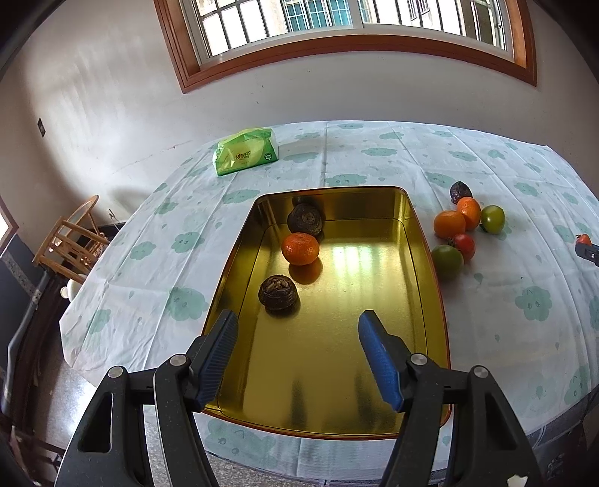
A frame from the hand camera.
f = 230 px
[request] Suppose the green tissue pack seen at 250,147 doesn't move. Would the orange seen at 300,249 have to travel farther from the camera or closer to the camera to reach it?
[reply] farther
[request] Across the image, toward the tomato seen at 462,242, which way does the orange seen at 300,249 need to go? Left or right?
[reply] right
[request] The tomato seen at 462,242 stays put; if you carried the gold tin tray seen at 298,376 there, would you move it right or left across the image?
[reply] right
[request] The tomato seen at 462,242 is where the green tissue pack seen at 250,147 needs to go. Does it have to move closer to the camera or farther from the camera?
[reply] closer
[request] left or right: which way does the green tissue pack seen at 250,147 go to reach the tomato seen at 462,242?
[reply] right
[request] What is the depth of the gold tin tray seen at 298,376 relative to the green tissue pack seen at 250,147, as seen from the camera: farther or closer?
[reply] closer
[request] Would a 5.4 centimeters gap between the fingers be wide enough for the orange seen at 300,249? (yes/no)
[reply] yes
[request] relative to the green tissue pack seen at 250,147, is the orange seen at 300,249 down or up in the photo
[reply] down
